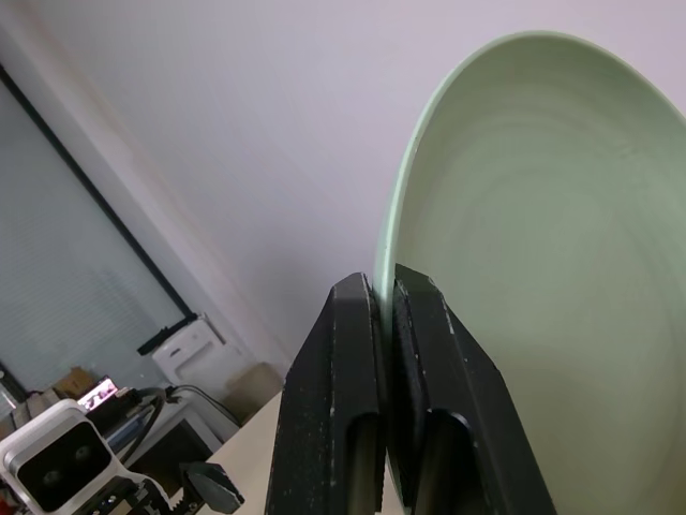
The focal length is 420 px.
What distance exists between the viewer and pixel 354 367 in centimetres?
6.4

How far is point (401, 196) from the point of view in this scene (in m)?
0.090

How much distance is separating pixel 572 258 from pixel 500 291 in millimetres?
41

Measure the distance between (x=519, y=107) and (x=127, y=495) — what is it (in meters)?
0.295

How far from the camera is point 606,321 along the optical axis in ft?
0.504

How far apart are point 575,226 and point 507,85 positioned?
2.41 inches

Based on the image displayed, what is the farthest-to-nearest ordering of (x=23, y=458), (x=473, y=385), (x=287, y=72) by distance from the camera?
(x=287, y=72) → (x=23, y=458) → (x=473, y=385)

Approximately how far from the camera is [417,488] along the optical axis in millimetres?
67

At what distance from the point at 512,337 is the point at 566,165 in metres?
0.071

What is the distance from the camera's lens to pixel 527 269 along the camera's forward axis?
141 mm

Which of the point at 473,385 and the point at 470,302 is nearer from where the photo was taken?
the point at 473,385

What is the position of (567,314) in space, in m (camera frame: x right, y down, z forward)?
(0.082, 0.020, 0.147)

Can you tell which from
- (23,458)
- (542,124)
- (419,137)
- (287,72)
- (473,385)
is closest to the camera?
(473,385)

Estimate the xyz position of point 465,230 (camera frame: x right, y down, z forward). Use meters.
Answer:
(0.040, -0.009, 0.130)

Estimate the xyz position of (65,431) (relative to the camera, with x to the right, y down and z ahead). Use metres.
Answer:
(-0.152, 0.097, 0.233)

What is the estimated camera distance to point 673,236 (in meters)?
0.167

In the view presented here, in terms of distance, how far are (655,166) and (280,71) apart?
0.778 m

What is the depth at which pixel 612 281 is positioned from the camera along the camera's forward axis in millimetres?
159

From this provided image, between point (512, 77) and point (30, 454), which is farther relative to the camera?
point (30, 454)

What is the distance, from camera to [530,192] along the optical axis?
146 millimetres

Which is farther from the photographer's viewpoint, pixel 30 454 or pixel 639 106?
pixel 30 454

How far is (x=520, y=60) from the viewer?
0.423 ft
